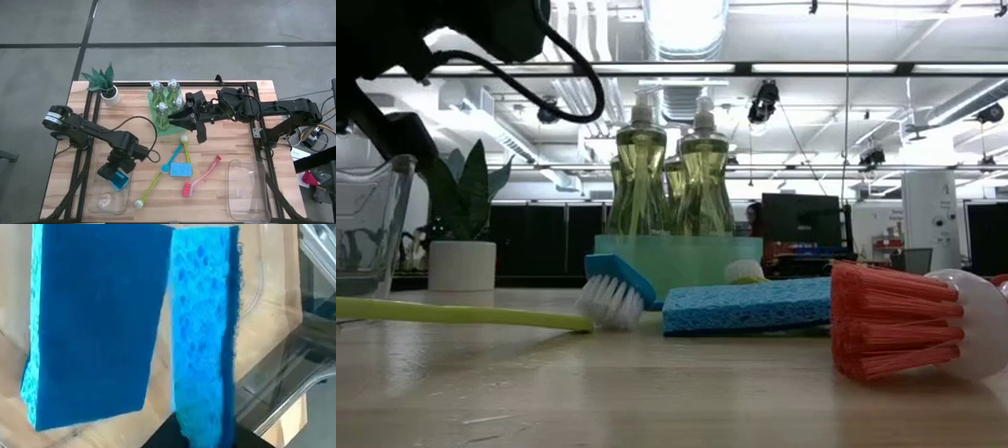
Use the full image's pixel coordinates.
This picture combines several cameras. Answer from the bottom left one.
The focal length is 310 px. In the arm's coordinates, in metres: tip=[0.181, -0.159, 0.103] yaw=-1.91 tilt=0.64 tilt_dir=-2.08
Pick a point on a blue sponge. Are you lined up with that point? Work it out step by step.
Blue sponge: at (203, 362)
Spot straight below the gripper: (111, 359)
Offset right in the image: about -0.014 m (as if seen from straight overhead; perspective puts the point's pixel right of the landing spot)
Offset up in the image: about 0.033 m
Image right, in the arm's axes = (cos(yaw), sin(yaw)) = (cos(-1.91), sin(-1.91)) = (-0.333, -0.943)
Image up, in the arm's axes = (-sin(yaw), cos(yaw)) = (0.943, -0.333)
Move = offset right * image right + offset up * image up = -0.014 * (-0.333, -0.943) + 0.033 * (0.943, -0.333) = (0.036, 0.002) m
Goal = tip + move = (0.181, -0.159) + (0.036, 0.002) = (0.217, -0.157) m
Distance to move = sqrt(0.036^2 + 0.002^2) = 0.036 m
Lined up (within 0.02 m)? 0.036 >= 0.02, so no
